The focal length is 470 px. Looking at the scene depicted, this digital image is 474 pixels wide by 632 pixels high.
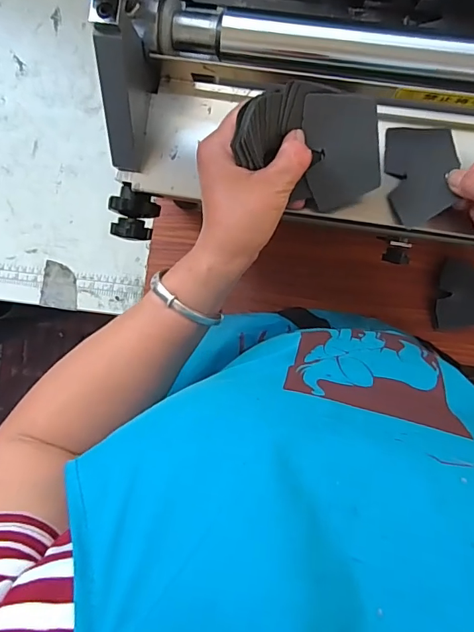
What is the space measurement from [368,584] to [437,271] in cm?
44.5

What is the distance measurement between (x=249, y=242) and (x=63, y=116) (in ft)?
1.357

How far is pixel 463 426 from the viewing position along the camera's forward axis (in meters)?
0.254

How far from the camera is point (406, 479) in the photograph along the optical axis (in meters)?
0.203

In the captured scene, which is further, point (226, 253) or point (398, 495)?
point (226, 253)

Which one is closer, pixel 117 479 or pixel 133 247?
pixel 117 479

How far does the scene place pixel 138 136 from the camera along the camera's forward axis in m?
0.380

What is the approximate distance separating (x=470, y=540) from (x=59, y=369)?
280 mm

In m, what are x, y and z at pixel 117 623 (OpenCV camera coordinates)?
(-0.039, 0.099, 0.167)

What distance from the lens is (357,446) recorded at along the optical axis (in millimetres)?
212

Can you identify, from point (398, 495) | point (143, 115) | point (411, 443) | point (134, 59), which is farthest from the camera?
point (143, 115)

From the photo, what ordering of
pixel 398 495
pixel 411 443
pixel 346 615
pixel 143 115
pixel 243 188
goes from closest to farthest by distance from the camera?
pixel 346 615 < pixel 398 495 < pixel 411 443 < pixel 243 188 < pixel 143 115

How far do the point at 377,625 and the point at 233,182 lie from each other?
24.0 centimetres

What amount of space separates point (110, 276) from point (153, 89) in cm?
28.0

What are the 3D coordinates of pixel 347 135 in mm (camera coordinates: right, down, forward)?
(80, -132, 322)

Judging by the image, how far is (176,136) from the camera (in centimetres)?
38.4

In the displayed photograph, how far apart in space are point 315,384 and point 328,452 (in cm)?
6.5

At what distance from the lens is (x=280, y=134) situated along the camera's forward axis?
315 mm

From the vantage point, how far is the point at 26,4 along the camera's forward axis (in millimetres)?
562

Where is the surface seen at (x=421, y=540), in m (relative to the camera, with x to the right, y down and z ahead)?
(0.071, 0.083, 0.188)

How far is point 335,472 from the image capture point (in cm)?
20.2

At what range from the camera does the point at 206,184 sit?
1.023 ft

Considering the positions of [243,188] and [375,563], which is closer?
[375,563]
